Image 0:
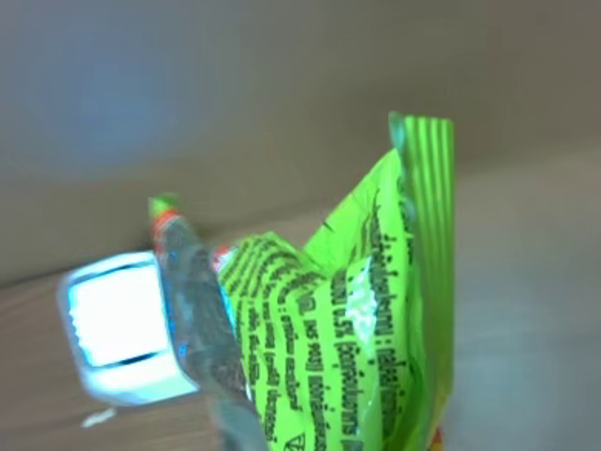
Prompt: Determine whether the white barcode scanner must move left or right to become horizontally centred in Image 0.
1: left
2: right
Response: 2

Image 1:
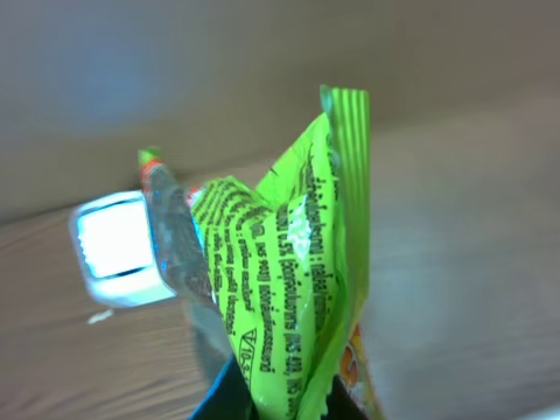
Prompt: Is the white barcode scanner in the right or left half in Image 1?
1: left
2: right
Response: 1

